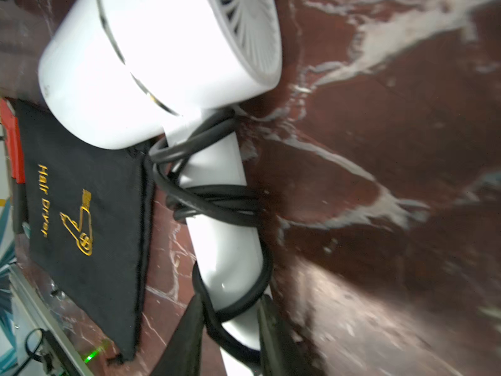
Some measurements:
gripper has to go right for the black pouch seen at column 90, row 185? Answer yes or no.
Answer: no
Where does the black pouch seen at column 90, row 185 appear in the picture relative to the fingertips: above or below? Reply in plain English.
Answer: In the picture, the black pouch seen at column 90, row 185 is above the fingertips.
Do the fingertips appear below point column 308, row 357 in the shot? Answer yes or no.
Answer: No.
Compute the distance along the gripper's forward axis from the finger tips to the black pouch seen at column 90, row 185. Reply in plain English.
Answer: Looking down the gripper's axis, the fingertips are behind the black pouch seen at column 90, row 185 by 12.9 cm.
